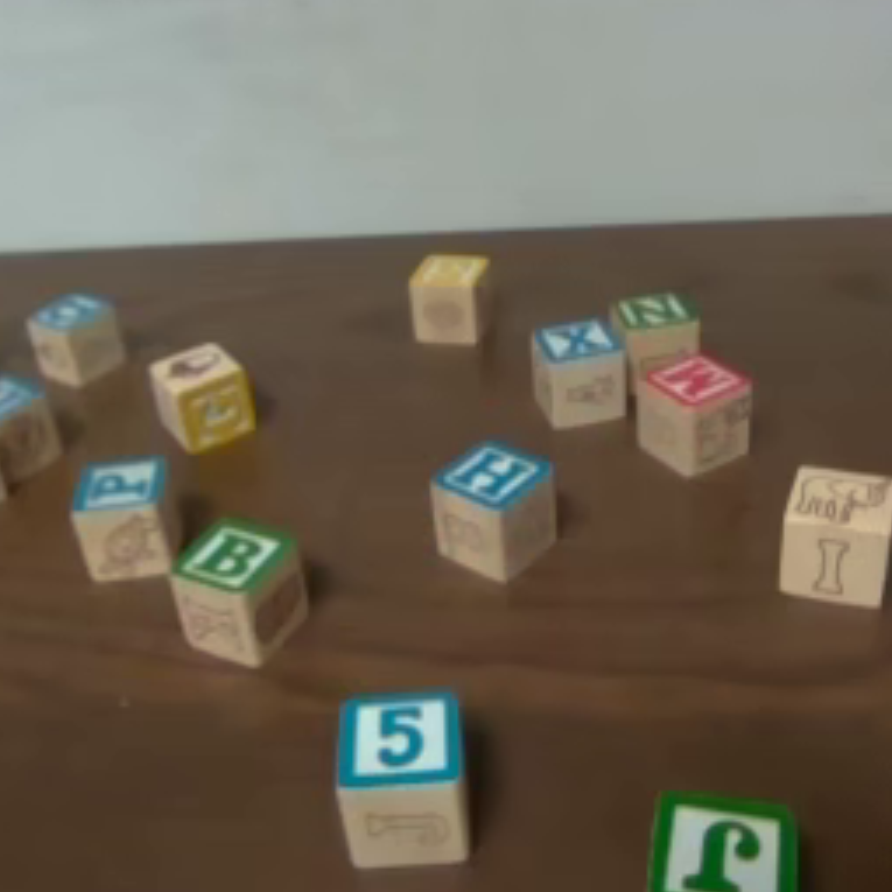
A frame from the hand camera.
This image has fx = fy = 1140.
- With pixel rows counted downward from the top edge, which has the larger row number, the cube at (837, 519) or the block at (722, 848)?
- the block
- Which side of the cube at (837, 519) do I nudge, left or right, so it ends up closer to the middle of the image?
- right
